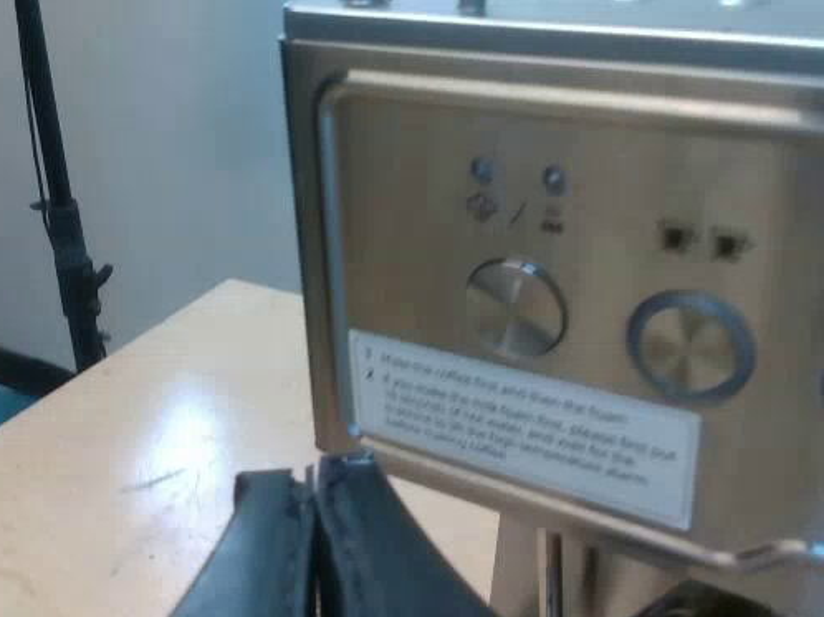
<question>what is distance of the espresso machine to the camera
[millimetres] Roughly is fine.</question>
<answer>Roughly 161 millimeters from the viewpoint.</answer>
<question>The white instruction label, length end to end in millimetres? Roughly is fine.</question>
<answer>That's around 68 millimeters.</answer>
